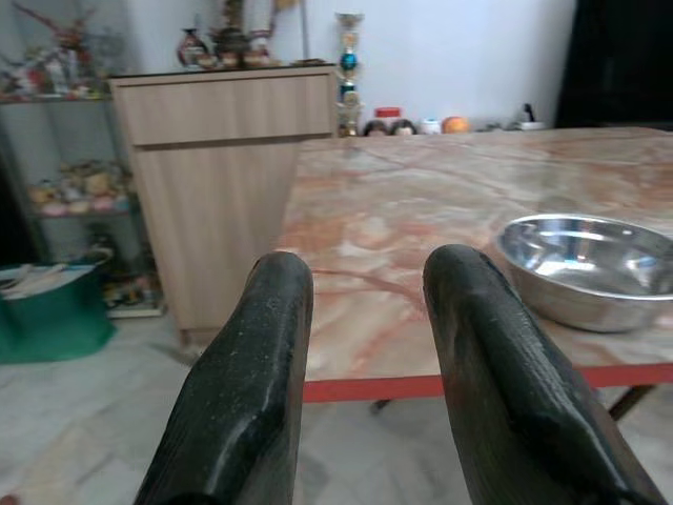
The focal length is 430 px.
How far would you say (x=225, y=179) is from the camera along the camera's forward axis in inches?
48.28

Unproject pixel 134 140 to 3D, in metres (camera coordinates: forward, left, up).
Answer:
(1.167, 0.566, 0.301)

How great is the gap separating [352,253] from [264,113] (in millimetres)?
817

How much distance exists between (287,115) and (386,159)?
42.9 cm

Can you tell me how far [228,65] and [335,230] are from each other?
0.833 metres

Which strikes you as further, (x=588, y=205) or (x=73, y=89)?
(x=73, y=89)

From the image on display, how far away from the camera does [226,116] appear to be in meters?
1.145

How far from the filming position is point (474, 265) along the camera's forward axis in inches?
3.55

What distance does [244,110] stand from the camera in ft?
3.742

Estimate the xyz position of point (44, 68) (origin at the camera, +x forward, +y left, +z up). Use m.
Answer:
(1.393, 0.970, 0.594)

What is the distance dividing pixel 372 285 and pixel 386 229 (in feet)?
0.438

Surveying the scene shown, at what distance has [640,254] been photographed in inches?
13.79

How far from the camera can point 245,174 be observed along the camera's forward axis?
122.2 cm

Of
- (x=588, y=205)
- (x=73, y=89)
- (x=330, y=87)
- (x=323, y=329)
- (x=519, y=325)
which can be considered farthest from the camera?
(x=73, y=89)

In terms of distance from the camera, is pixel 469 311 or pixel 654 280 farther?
pixel 654 280

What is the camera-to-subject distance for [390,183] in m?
0.682

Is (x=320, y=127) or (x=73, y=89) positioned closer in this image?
(x=320, y=127)

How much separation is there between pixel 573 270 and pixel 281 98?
3.079ft

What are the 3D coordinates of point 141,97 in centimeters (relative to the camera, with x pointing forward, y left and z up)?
(111.4, 52.2, 40.1)

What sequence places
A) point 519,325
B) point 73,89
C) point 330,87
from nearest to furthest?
point 519,325 < point 330,87 < point 73,89

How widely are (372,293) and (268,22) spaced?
1280 mm

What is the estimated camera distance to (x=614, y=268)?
0.360m

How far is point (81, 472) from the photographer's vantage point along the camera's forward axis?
106.7 cm
